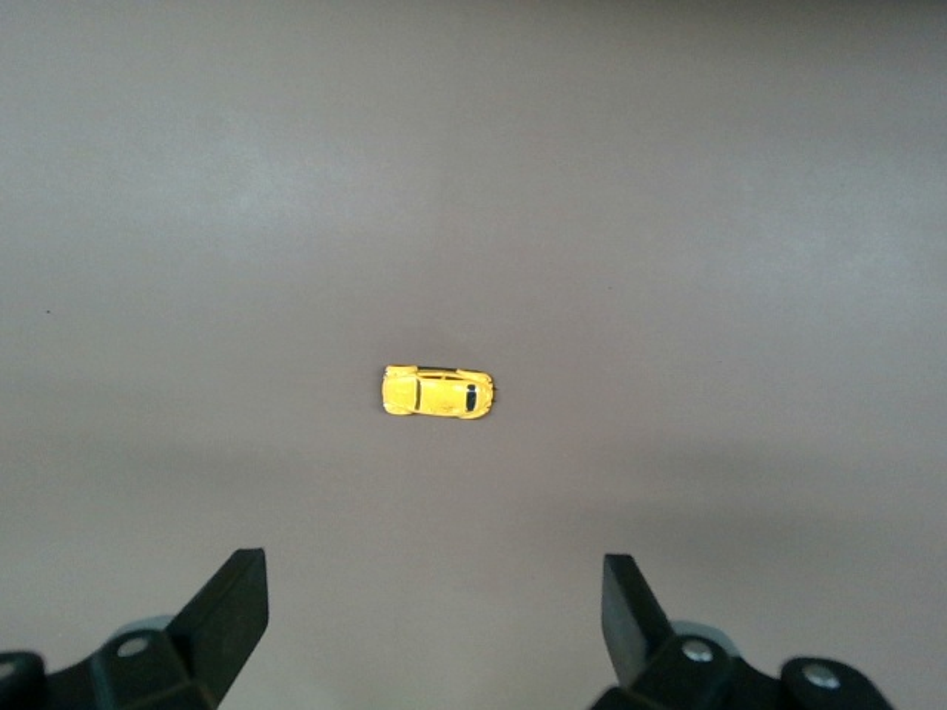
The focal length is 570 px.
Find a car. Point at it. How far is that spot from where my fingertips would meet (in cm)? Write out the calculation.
Where the fingertips would meet: pixel (439, 565), depth ≈ 16.4 cm
Car: pixel (437, 395), depth ≈ 53.3 cm
Forward = object depth − fingertip depth = 53.3 − 16.4 = 36.9 cm
Right of the fingertips ≈ -2.6 cm
Down from the fingertips ≈ -2.4 cm
Straight-line distance = √(forward² + right² + down²) = √(36.9² + (-2.6)² + (-2.4)²) = 37.1 cm
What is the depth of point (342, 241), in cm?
55.5
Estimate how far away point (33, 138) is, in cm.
55.5
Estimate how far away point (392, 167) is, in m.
0.545
